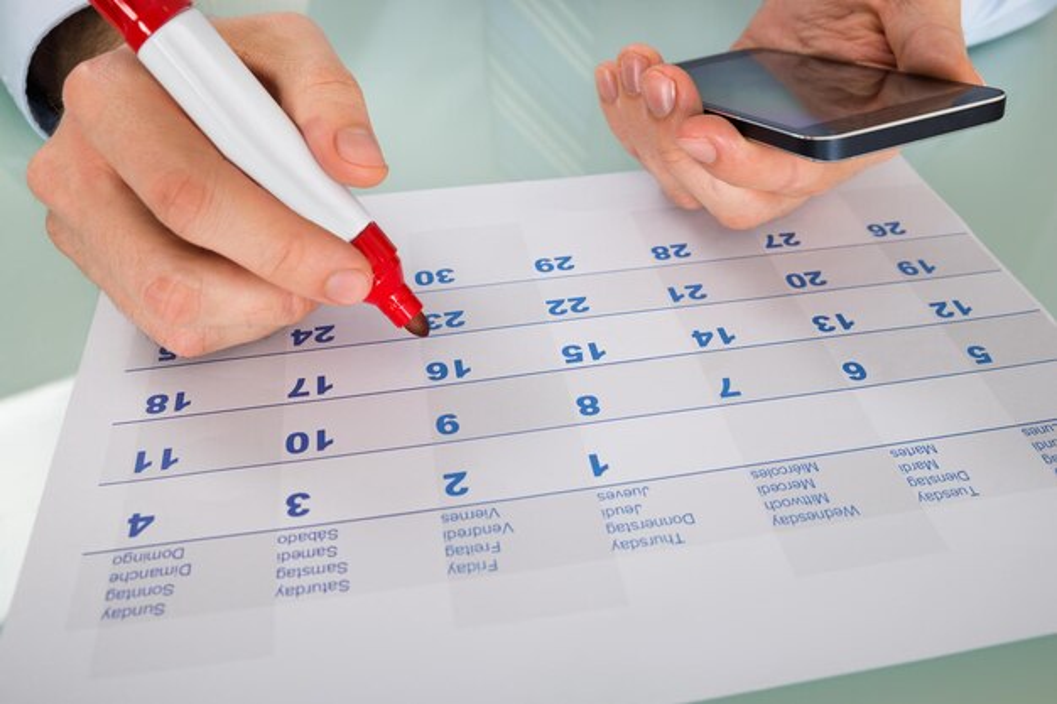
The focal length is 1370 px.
How far is the smartphone located at (x=833, y=103) from where the picture was taken? A rough figure will do.
18 inches
